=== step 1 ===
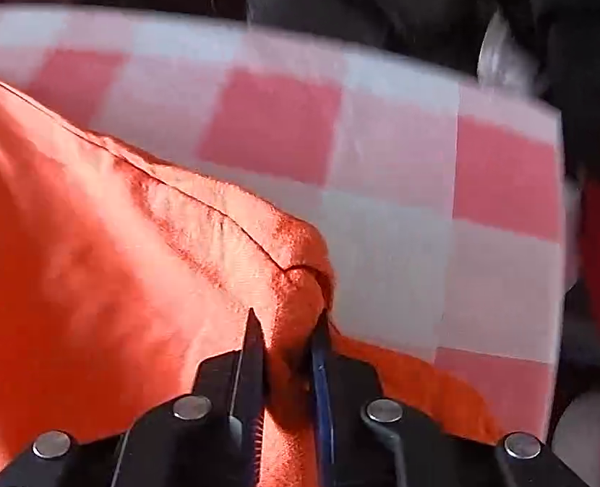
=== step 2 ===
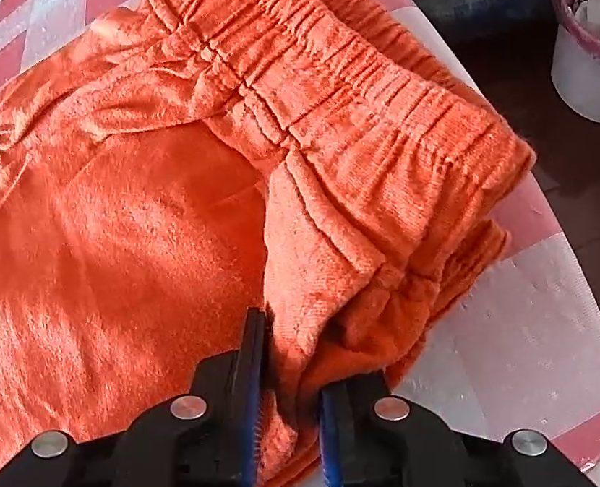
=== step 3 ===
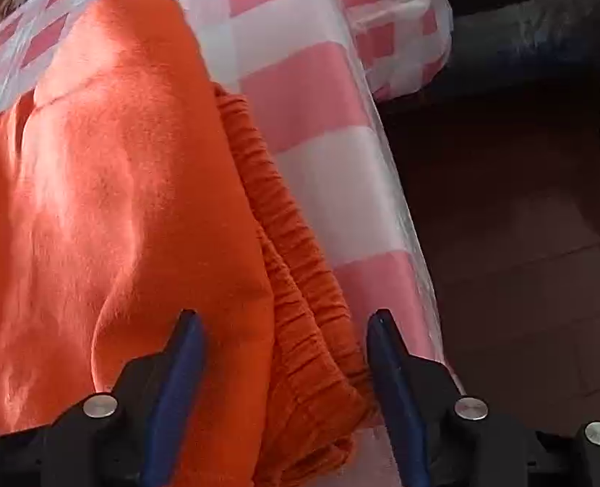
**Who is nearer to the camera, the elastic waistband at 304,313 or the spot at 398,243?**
The elastic waistband at 304,313

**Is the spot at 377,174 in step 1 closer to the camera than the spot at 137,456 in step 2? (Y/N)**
N

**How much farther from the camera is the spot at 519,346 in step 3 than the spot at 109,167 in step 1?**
47.2cm

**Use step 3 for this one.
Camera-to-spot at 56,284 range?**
15.4cm

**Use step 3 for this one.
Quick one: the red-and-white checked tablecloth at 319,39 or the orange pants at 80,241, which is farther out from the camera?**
The red-and-white checked tablecloth

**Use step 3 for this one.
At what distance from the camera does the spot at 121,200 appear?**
13.4cm

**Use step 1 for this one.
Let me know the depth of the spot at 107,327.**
15.7cm

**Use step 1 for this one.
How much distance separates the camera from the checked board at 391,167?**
19.2cm

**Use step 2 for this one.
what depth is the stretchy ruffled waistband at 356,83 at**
11.9cm

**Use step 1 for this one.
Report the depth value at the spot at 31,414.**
13.8cm

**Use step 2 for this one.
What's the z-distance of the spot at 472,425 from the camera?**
11.3cm

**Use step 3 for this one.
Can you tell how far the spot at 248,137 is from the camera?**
14.6cm

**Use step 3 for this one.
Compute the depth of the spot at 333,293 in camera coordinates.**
12.6cm

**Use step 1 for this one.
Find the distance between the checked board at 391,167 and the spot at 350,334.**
7.5cm

